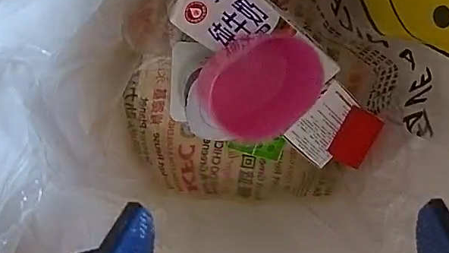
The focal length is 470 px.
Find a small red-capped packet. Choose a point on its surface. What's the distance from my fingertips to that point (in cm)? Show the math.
Where the fingertips would meet: pixel (287, 215), depth ≈ 13.1 cm
Small red-capped packet: pixel (361, 128), depth ≈ 32.2 cm
Ahead = object depth - fingertip depth = 32.2 - 13.1 = 19.1 cm
Right of the fingertips ≈ 5.1 cm
Down from the fingertips ≈ -1.1 cm
Straight-line distance = √(ahead² + right² + down²) = √(19.1² + 5.1² + (-1.1)²) = 19.8 cm
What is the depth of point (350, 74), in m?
0.334
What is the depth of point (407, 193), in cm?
27.8
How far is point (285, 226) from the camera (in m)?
0.320
